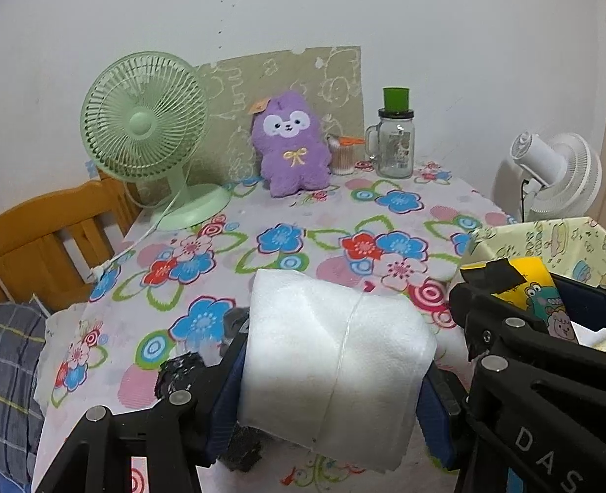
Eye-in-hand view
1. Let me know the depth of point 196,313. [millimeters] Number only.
343
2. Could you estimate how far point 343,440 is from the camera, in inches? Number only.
3.4
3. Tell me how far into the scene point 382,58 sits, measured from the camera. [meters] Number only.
0.586
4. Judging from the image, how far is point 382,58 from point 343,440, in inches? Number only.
28.6
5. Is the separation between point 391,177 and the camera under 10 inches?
No
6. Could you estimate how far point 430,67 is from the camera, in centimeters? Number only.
60.2
